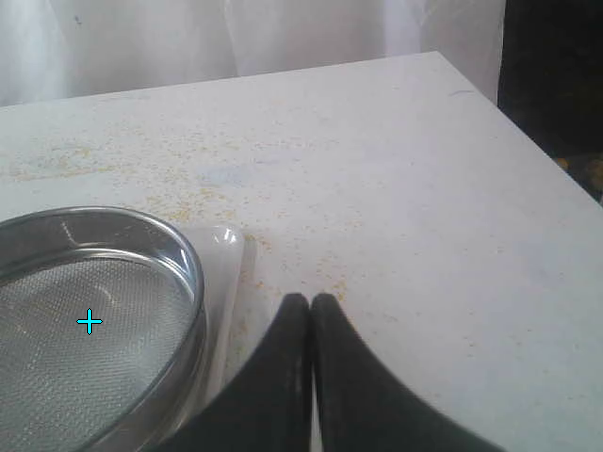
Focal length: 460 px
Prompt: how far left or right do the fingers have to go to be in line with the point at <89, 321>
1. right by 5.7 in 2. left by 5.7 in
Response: 2

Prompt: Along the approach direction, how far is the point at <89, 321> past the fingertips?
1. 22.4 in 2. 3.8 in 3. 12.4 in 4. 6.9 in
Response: 4

